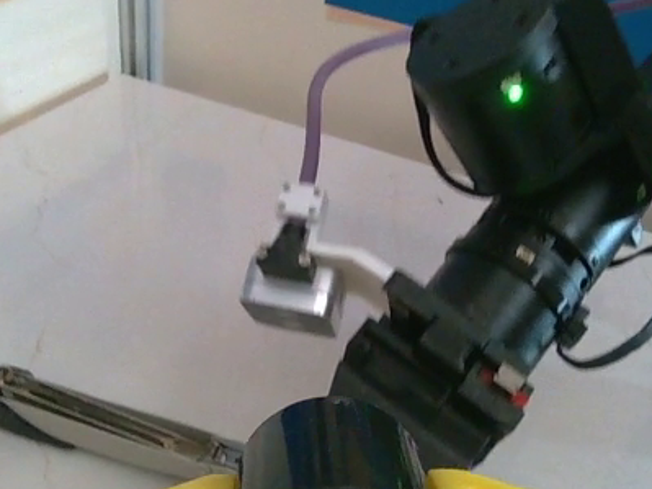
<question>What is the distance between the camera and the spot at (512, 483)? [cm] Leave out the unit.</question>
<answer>39.1</answer>
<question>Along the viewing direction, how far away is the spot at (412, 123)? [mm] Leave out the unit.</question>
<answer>774</answer>
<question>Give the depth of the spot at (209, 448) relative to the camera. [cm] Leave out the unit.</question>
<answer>34.7</answer>
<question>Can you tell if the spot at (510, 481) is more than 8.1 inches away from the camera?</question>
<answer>yep</answer>
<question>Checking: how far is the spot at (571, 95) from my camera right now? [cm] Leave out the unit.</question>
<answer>23.1</answer>
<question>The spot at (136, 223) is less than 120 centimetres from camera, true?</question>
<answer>yep</answer>
